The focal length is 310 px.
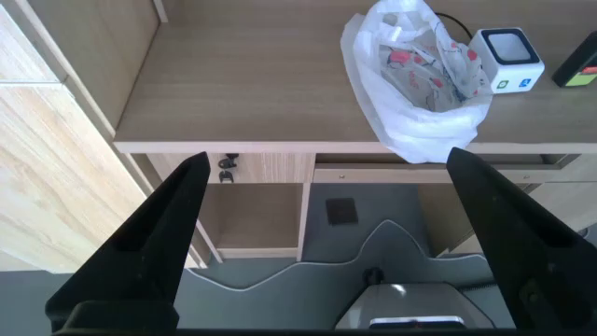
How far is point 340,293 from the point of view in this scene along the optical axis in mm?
972

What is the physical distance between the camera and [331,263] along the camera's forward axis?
1023 millimetres

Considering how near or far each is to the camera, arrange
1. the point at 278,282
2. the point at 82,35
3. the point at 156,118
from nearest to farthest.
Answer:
the point at 82,35
the point at 156,118
the point at 278,282

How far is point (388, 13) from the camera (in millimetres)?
577

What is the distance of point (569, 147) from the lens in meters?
0.500

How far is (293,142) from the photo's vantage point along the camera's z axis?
45.8 centimetres

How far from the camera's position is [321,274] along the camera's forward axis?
39.45 inches

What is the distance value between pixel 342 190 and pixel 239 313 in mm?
559

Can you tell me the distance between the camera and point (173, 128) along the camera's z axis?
1.509 ft

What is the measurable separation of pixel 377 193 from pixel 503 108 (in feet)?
2.208

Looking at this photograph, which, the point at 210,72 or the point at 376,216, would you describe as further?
the point at 376,216

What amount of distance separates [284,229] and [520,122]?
66.1 centimetres

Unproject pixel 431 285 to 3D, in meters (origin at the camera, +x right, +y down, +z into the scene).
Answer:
(0.404, 0.336, 0.940)

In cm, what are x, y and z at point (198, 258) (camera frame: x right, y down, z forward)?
(-29.2, 24.2, 89.7)

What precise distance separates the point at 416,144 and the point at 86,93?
43.8 cm

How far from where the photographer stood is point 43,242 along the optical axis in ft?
2.320

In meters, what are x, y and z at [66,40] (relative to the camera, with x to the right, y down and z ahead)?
(-0.264, -0.153, 0.349)

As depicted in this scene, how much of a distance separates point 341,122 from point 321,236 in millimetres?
660

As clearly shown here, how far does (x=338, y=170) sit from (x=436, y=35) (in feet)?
0.981

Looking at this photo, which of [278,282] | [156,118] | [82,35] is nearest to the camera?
[82,35]

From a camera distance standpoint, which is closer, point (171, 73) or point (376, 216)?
point (171, 73)

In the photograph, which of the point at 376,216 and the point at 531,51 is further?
the point at 376,216

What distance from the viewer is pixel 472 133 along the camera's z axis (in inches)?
16.60
